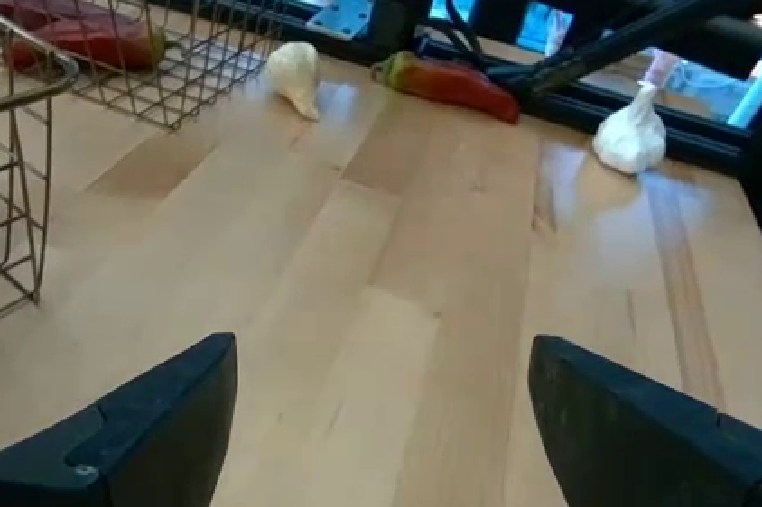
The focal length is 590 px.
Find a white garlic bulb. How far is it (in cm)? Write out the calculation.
Pixel: (293, 62)
Opposite edges: (269, 81), (318, 81)
Span in the image = 318 - 269 = 49 px
True span ~ 4.1 cm
Distance = focal length * true span / span in the image = 590 * 4.1 / 49 = 49.4 cm
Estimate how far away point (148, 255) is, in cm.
34.4
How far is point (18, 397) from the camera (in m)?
0.263
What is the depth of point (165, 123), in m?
0.455
